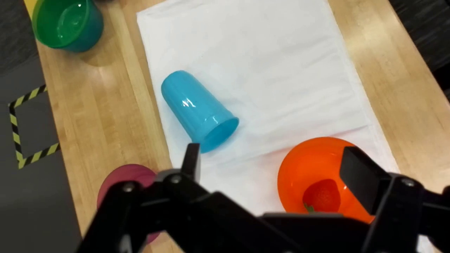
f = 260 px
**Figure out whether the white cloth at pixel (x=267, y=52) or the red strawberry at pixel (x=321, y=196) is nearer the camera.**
The red strawberry

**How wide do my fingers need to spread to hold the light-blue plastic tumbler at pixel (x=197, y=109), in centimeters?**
6.2 centimeters

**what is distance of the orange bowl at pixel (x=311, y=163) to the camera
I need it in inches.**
13.6 inches

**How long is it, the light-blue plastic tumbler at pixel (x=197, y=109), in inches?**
5.2 inches

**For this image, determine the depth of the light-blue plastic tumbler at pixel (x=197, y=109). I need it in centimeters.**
35.7 centimeters

